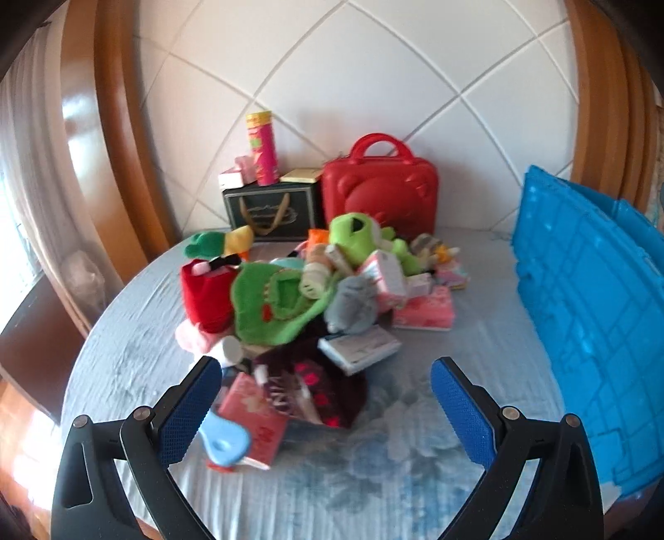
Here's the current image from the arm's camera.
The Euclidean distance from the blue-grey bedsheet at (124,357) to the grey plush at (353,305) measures 536 mm.
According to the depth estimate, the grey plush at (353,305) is 372 mm from the camera.
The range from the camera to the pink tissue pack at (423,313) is 427 mm.
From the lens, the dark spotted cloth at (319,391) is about 286 mm away.
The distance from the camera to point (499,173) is 614 mm.
